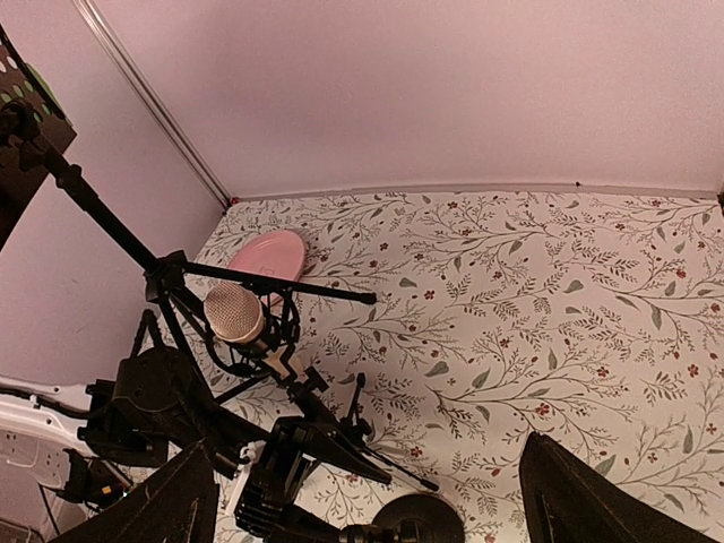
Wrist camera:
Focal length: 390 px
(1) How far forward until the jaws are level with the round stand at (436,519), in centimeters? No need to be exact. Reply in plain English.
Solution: Along where the gripper points, the separation between its tips and the round stand at (436,519) is 15 cm.
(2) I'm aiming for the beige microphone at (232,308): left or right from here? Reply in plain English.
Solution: Compared with the jaws, the beige microphone at (232,308) is off to the left.
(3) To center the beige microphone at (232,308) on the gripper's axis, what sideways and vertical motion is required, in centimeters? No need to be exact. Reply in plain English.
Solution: To line the gripper up with the beige microphone at (232,308) in its own frame, it should move 11 cm to the left and 8 cm down.
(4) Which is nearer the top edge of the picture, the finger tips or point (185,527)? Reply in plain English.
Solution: The finger tips are nearer the top of the picture than point (185,527).
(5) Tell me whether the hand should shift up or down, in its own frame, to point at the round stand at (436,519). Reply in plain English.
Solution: In the gripper's frame, pointing straight at the round stand at (436,519) requires the gripper to move down.
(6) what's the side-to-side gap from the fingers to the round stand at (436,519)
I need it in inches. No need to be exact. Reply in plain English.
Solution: To be in line with the round stand at (436,519), the fingertips should slide 3 in to the right.
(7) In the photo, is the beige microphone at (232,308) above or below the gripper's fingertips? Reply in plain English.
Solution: The beige microphone at (232,308) appears above the gripper's fingertips in the photo.
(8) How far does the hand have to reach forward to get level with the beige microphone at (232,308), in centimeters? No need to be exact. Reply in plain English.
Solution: The forward offset of the beige microphone at (232,308) from the gripper's fingertips along the tool axis is 22 cm.
